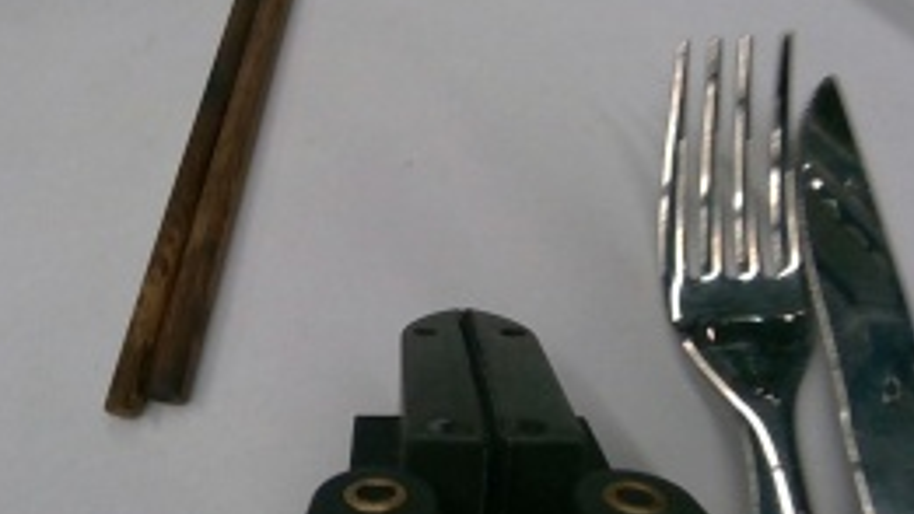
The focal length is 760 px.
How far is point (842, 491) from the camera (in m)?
0.116
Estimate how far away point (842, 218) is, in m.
0.133
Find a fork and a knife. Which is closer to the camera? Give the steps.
Fork: at (726, 236), depth ≈ 13.7 cm
Knife: at (887, 410), depth ≈ 11.6 cm
Compare the depths: 11.6 < 13.7
Closer: knife
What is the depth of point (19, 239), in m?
0.159
